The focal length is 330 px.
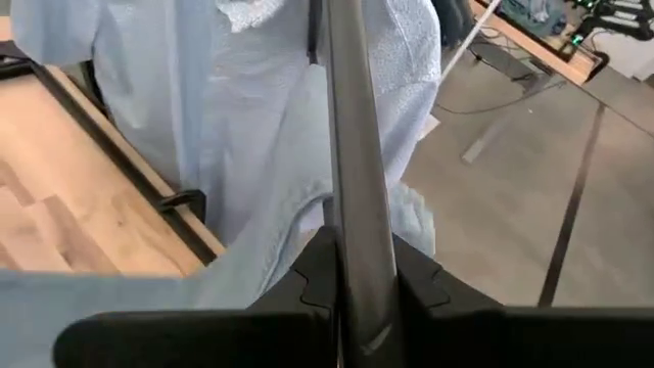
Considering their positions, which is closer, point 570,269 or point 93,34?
point 93,34

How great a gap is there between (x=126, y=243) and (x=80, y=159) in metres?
0.185

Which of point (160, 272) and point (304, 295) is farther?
point (160, 272)

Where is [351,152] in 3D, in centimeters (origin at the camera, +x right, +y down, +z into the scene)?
(0.7, -0.8, 8.7)

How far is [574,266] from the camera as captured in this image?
6.717 ft

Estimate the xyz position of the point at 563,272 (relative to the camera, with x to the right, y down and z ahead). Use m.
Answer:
(1.454, 0.536, 1.978)

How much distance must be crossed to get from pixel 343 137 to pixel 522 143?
10.074 ft

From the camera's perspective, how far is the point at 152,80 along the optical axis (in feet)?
1.614

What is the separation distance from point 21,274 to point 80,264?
0.208 ft

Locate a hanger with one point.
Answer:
[347, 153]

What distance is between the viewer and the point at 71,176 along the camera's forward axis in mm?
549

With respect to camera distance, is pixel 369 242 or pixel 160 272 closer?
pixel 369 242

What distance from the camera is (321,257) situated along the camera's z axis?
0.078m

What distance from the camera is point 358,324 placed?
2.82 inches

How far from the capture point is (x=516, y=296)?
5.716 ft

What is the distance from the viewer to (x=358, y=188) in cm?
8.3

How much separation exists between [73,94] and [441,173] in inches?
77.28

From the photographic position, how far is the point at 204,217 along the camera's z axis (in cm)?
58.0
